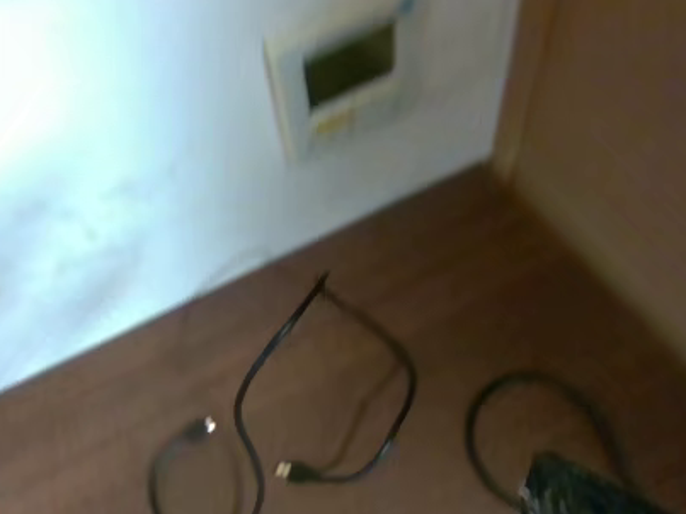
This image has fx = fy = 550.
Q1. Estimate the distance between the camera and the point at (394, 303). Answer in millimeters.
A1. 585 mm

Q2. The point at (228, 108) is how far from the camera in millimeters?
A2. 437 mm

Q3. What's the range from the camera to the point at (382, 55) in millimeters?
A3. 470 mm

